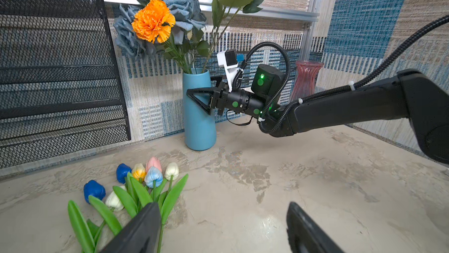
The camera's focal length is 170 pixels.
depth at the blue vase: 0.472 metres
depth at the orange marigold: 0.325 metres
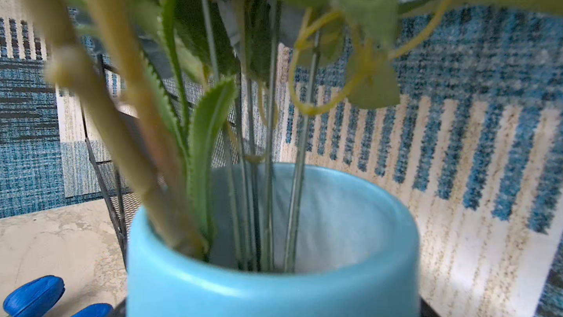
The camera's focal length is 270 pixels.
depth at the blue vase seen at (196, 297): 0.048 metres
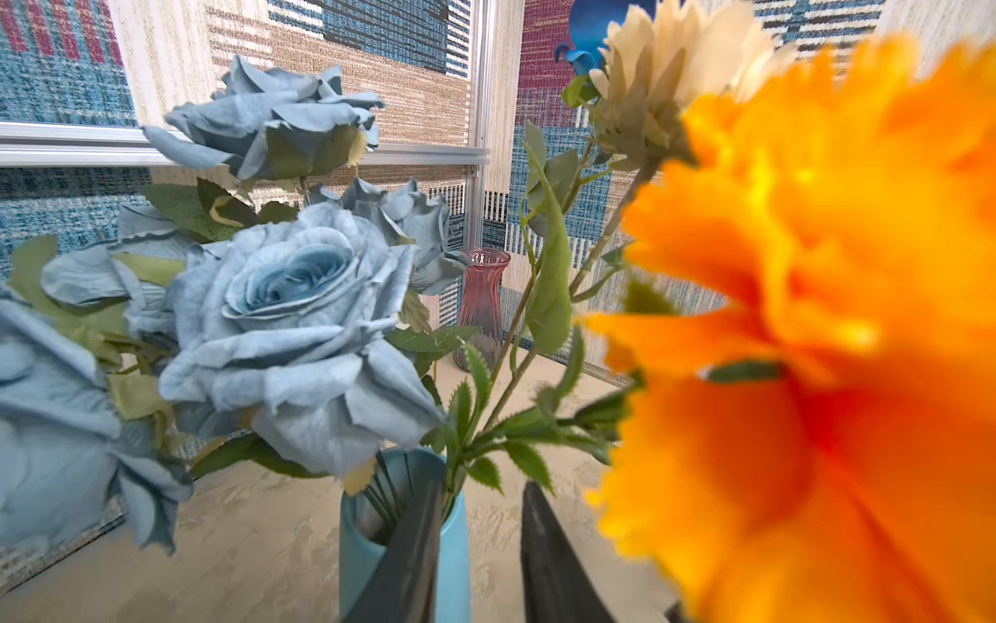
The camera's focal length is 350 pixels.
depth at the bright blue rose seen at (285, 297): 0.118 metres
